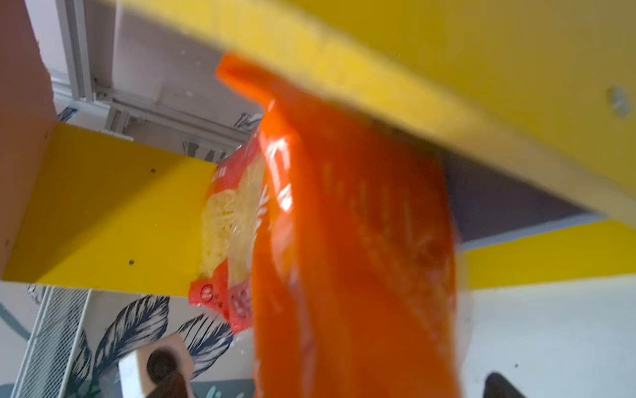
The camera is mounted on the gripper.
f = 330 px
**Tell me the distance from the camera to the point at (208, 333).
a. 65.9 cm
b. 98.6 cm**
a

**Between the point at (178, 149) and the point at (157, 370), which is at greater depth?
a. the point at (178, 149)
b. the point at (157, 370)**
a

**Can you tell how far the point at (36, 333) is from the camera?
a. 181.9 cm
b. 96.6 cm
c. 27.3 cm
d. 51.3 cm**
d

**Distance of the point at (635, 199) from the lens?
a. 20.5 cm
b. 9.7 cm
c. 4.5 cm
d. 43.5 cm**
b

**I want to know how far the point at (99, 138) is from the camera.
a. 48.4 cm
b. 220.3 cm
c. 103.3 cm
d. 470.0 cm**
a

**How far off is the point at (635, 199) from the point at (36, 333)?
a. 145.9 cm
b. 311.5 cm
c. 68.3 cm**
c

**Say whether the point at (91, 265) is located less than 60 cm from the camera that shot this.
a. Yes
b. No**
a

